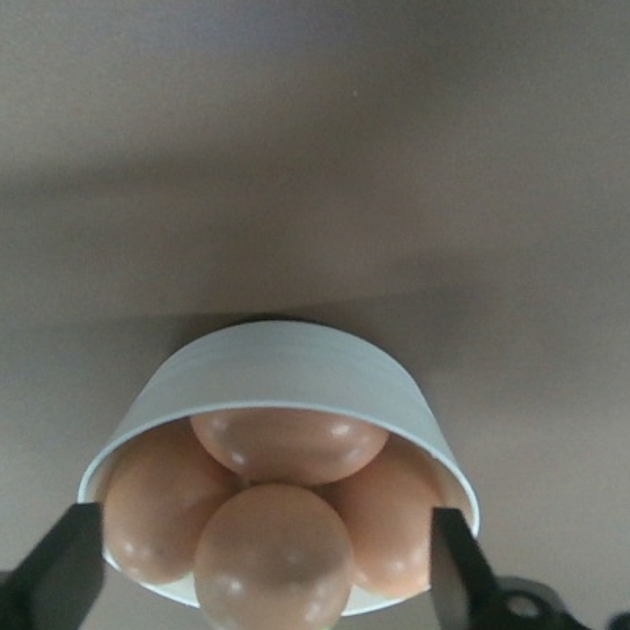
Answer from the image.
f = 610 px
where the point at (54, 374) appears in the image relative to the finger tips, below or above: Above.
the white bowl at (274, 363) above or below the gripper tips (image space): Above.
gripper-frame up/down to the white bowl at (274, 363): Up: 4.4 cm.
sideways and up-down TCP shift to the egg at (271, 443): Left: 0.0 cm and up: 2.3 cm.
